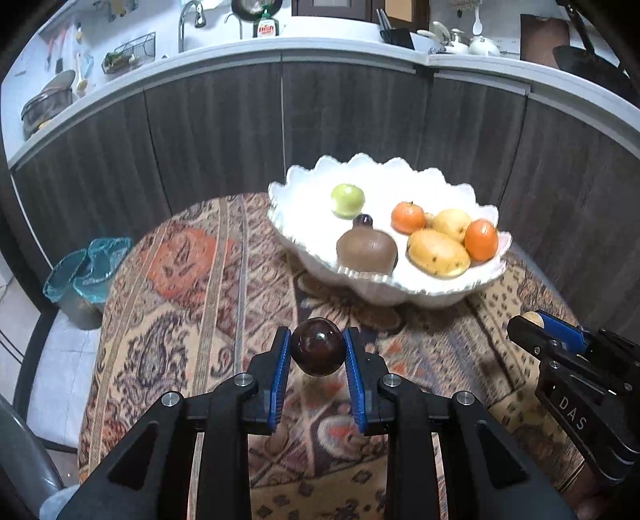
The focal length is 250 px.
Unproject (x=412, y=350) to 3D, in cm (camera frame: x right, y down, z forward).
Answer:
(8.2, 6.8, 19.5)

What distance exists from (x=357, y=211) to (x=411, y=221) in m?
0.073

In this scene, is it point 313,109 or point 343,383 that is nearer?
point 343,383

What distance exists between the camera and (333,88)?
54.3 cm

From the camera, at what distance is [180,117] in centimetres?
51.1

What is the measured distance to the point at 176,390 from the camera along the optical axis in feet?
0.515

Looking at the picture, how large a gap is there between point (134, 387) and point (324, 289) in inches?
8.15

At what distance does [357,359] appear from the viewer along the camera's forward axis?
9.1 centimetres

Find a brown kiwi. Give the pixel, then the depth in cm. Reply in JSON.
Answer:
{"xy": [366, 249], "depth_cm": 21.6}

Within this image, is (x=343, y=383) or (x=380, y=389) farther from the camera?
(x=343, y=383)

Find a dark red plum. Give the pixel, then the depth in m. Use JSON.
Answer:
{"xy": [317, 346], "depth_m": 0.106}

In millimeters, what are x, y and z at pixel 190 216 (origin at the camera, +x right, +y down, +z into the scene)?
(-203, -88, 350)

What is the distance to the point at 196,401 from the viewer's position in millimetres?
67

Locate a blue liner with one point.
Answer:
(97,291)

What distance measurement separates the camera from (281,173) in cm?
70.1

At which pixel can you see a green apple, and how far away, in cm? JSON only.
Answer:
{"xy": [347, 199], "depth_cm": 30.8}

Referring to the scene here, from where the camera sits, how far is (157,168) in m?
0.592

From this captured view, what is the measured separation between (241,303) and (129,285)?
6.16 inches

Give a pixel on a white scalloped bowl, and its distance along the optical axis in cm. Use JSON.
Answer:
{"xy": [303, 187], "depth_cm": 31.9}

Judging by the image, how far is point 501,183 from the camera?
0.401 meters

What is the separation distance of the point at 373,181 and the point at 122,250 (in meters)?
0.856

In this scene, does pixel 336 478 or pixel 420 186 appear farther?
pixel 420 186
